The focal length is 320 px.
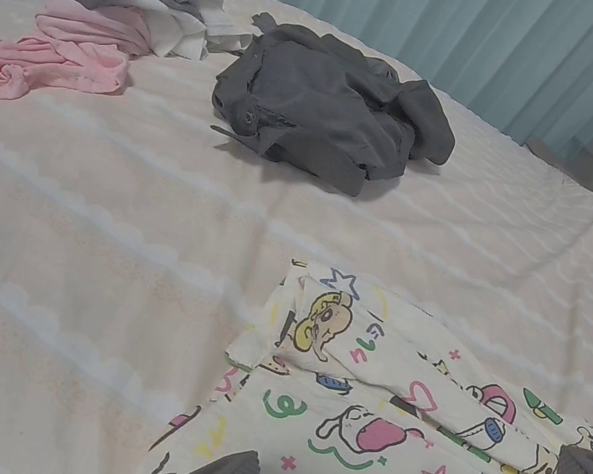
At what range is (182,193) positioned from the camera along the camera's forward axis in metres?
0.257

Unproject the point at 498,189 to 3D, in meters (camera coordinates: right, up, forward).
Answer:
(0.379, 0.107, 0.537)

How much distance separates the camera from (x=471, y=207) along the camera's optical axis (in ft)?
1.387

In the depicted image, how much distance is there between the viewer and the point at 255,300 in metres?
0.208

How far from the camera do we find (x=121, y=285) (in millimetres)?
189

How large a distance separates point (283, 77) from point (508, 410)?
1.127 feet

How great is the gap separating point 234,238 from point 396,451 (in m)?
0.178

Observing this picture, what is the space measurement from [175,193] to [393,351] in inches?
7.78

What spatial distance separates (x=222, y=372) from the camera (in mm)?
168

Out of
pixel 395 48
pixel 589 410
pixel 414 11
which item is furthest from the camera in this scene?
pixel 395 48

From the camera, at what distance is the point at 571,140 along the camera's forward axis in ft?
4.018

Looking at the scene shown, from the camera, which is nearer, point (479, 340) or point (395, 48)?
point (479, 340)

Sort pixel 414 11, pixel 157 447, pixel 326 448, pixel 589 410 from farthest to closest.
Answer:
pixel 414 11 > pixel 589 410 > pixel 326 448 > pixel 157 447

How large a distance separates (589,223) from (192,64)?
0.854 m

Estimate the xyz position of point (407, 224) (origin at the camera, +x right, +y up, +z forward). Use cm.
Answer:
(11.5, 1.6, 32.5)

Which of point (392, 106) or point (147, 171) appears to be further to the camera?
point (392, 106)

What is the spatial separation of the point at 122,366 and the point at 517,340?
32.4cm

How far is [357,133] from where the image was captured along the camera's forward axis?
285mm

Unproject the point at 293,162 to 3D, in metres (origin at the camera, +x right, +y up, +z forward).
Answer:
(-0.005, 0.073, 0.325)

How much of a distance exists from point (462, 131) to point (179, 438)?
0.871 metres

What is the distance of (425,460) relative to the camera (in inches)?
5.52

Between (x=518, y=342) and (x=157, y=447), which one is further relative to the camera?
(x=518, y=342)

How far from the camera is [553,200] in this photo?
0.647m
